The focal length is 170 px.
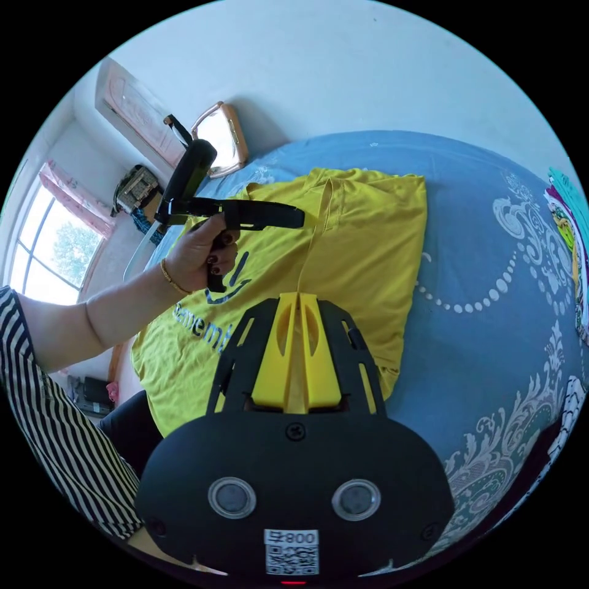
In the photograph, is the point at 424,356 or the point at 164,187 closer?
the point at 424,356

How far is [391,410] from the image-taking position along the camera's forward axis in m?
0.153

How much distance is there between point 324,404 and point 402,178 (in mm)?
402

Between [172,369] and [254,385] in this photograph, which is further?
[172,369]

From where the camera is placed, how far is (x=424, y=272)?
0.651ft

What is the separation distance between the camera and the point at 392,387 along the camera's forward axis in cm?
15.7

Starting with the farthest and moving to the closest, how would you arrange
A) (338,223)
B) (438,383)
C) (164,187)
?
1. (164,187)
2. (338,223)
3. (438,383)

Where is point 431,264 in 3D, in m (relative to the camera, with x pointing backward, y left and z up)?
(-0.197, -0.190, 0.047)

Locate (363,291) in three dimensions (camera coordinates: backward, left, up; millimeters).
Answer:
(-218, -88, 9)

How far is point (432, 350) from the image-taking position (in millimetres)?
160

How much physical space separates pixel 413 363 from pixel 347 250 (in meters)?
0.181

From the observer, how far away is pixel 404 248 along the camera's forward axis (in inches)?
8.49

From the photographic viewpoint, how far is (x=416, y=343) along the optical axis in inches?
6.76

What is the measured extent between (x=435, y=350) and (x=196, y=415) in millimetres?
405

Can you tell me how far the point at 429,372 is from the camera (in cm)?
15.1

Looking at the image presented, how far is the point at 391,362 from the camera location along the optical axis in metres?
0.165

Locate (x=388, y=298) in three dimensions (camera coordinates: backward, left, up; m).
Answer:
(-0.198, -0.114, 0.000)

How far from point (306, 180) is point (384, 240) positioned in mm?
269

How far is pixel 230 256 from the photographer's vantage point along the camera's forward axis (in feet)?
0.669

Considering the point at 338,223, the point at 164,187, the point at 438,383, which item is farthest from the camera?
the point at 164,187

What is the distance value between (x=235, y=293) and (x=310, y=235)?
0.594 feet

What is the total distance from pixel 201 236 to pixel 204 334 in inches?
9.24

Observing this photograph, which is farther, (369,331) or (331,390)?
(369,331)
